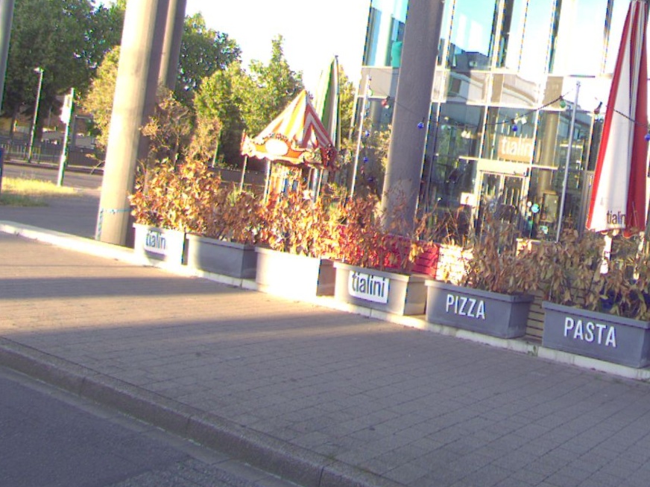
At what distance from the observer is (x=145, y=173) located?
1252 centimetres

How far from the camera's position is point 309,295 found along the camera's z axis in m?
8.63

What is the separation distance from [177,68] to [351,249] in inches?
301

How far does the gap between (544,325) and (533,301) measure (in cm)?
27

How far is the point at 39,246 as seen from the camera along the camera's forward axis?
11679mm

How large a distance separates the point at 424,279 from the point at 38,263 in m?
4.88

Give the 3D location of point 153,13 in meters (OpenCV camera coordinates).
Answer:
(-2.60, -3.48, 12.10)

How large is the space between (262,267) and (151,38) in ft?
16.1

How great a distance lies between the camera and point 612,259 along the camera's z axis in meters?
6.67

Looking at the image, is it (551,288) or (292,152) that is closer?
(551,288)

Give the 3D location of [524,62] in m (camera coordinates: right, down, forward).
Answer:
(4.64, -4.09, 16.57)

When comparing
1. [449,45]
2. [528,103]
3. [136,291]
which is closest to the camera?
[136,291]

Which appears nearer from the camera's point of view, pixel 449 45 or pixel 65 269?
pixel 65 269

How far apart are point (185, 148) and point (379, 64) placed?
8.17m

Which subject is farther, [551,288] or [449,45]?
[449,45]

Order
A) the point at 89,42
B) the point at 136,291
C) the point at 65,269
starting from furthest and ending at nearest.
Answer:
the point at 89,42, the point at 65,269, the point at 136,291

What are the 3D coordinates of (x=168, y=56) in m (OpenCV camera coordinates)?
(-2.82, -3.34, 14.29)

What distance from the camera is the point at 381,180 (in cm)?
1304

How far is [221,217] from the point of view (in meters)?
9.71

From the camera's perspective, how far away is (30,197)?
2022 centimetres

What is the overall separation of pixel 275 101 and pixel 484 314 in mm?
25586

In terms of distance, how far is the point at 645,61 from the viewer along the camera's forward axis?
9822mm

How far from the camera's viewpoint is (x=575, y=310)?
21.2ft
